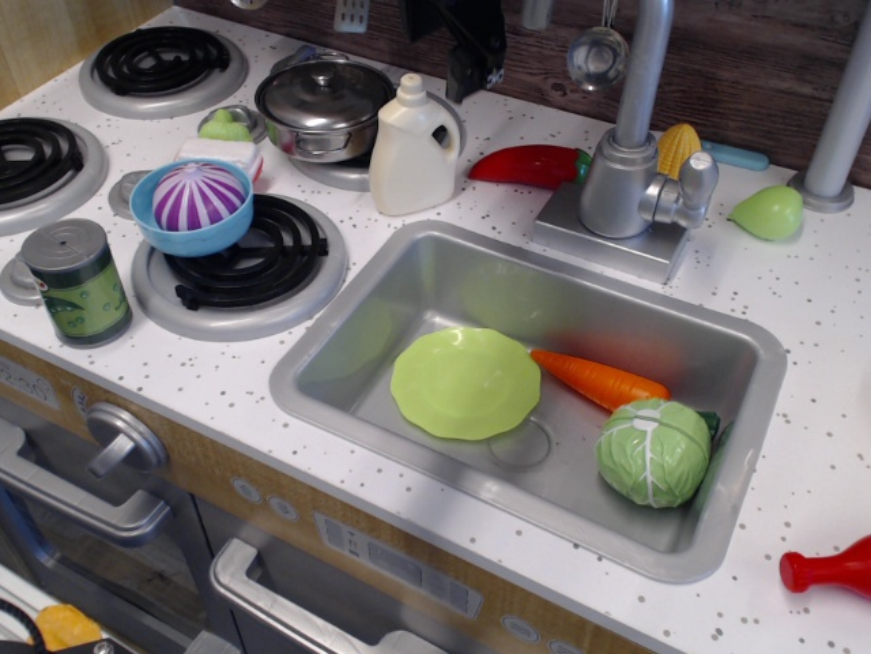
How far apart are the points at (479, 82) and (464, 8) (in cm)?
5.6
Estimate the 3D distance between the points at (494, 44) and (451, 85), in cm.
5.2
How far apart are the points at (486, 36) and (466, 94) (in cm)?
6.1
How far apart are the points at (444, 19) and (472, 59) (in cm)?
3.8
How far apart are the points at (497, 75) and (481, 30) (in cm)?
2.6
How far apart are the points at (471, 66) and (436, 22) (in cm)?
7.6
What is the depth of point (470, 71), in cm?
45.4
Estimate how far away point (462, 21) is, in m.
0.436
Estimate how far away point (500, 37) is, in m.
0.433
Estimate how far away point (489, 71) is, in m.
0.448
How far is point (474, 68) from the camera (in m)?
0.454
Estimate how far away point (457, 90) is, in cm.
47.2
